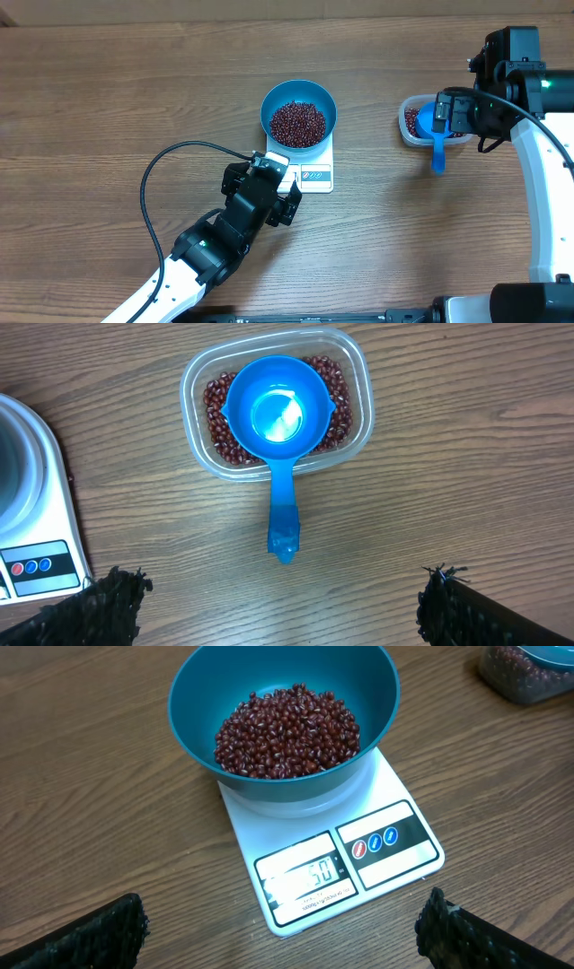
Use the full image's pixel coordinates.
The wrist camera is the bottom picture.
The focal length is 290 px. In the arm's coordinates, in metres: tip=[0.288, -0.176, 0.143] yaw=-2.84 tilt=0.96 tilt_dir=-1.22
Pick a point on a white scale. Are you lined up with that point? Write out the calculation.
White scale: pixel (387, 781)
Spot straight below the gripper: (301, 943)
Error right in the picture ≈ 0.080 m
Error up in the picture ≈ 0.129 m
Picture right, in the arm's axes = (cos(yaw), sin(yaw)) = (cos(-2.84), sin(-2.84)) = (-0.955, -0.297)
Picture up, in the arm's axes = (-sin(yaw), cos(yaw)) = (0.297, -0.955)
Move = error right × picture right + error up × picture up = 0.080 × (-0.955, -0.297) + 0.129 × (0.297, -0.955) = (-0.038, -0.147) m
New position = tip + move = (0.288, -0.176) + (-0.038, -0.147) = (0.250, -0.323) m
Length of the move = √((-0.038)² + (-0.147)²) = 0.152 m
Lined up (within 0.02 m)? 0.152 ≥ 0.02, so no
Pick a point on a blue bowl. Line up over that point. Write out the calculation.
Blue bowl: pixel (190, 701)
Spot straight below the gripper: (301, 943)
Error right in the picture ≈ -0.084 m
Error up in the picture ≈ 0.172 m
Picture right, in the arm's axes = (cos(yaw), sin(yaw)) = (cos(-2.84), sin(-2.84)) = (-0.955, -0.297)
Picture up, in the arm's axes = (-sin(yaw), cos(yaw)) = (0.297, -0.955)
Move = error right × picture right + error up × picture up = -0.084 × (-0.955, -0.297) + 0.172 × (0.297, -0.955) = (0.131, -0.139) m
New position = tip + move = (0.288, -0.176) + (0.131, -0.139) = (0.419, -0.315) m
Length of the move = √(0.131² + (-0.139)²) = 0.191 m
Lined up to begin with (within 0.02 m)? 0.191 ≥ 0.02, so no
